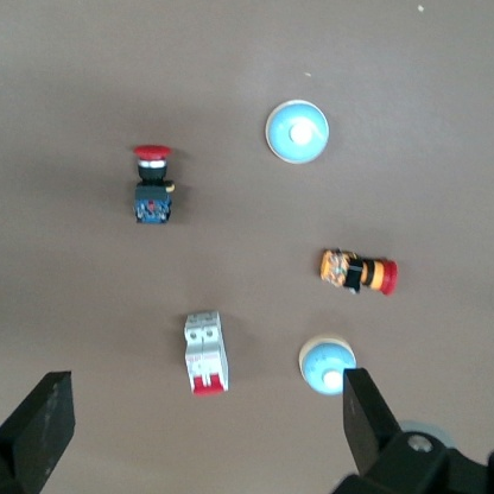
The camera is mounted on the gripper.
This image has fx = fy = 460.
Edge to edge, the white circuit breaker spans 4.1 cm.
A ruler laid along the white circuit breaker would read about 8.8 cm.
The z-distance from the camera to the white circuit breaker is 47.1 cm.
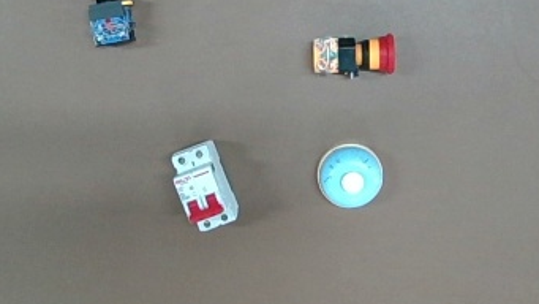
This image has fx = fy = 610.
The z-distance from the camera to the white circuit breaker is 54.6 cm.
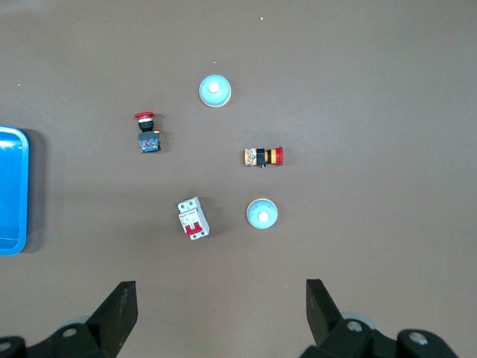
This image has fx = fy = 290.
The z-distance from the camera to the white circuit breaker is 54.6 cm.
